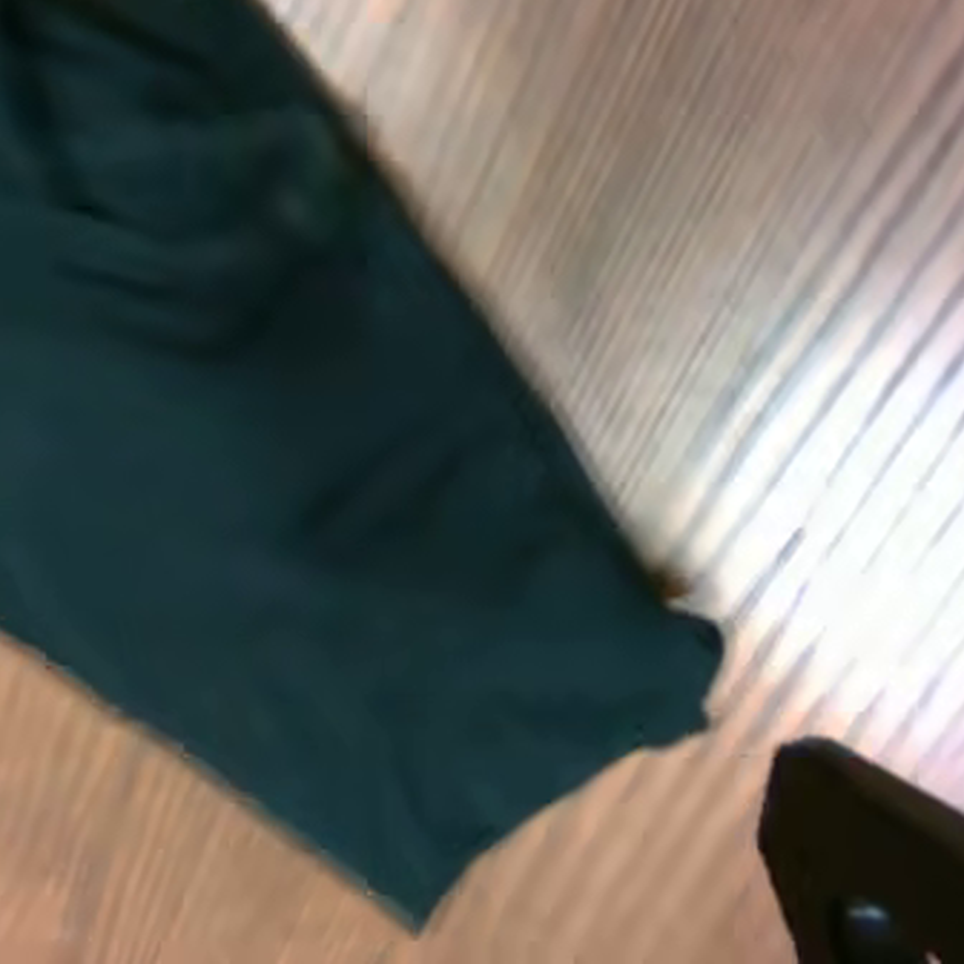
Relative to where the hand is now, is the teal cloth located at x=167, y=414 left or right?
Left

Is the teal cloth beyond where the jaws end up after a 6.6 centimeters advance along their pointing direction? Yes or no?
Yes

